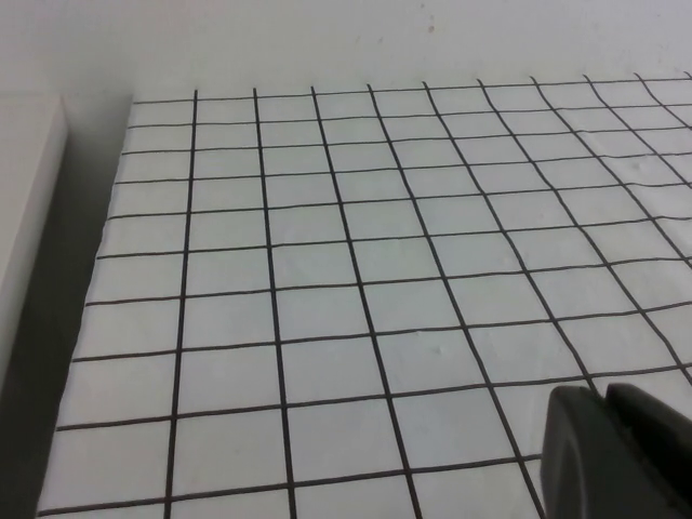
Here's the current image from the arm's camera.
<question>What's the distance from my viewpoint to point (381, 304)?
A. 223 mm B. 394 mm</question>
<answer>B.</answer>
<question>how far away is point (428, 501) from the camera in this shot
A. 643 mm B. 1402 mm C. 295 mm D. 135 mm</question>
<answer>C.</answer>
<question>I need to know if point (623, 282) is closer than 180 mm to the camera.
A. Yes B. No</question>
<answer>B.</answer>
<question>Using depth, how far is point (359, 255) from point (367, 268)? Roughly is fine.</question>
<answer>14 mm</answer>
